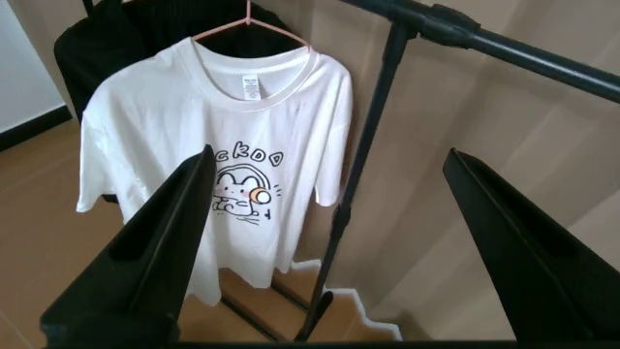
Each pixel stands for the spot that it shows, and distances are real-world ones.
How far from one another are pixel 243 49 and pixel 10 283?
1.204 metres

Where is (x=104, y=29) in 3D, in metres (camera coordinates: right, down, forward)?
(-0.356, -0.256, 0.532)

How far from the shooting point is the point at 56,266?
1.141 meters

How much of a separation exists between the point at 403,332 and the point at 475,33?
1.229 m

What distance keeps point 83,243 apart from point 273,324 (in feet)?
2.668

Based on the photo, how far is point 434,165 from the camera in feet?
2.232

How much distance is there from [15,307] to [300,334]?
97.6cm

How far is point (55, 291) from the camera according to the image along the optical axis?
108.9 centimetres

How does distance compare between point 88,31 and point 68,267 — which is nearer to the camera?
point 88,31

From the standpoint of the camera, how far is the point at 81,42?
51.7cm

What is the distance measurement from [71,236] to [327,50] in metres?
1.252

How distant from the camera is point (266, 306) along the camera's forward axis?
48.46 inches

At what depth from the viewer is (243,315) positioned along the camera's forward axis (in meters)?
1.191

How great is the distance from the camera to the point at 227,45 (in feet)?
1.907

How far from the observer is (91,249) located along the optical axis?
120.8 centimetres

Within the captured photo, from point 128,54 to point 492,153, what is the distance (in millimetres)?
690

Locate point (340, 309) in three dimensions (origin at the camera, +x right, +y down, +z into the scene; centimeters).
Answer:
(12.8, 54.2, 126.8)

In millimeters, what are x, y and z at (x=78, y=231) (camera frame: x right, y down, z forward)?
(-929, 219, 1240)

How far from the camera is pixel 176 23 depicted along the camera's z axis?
528 mm
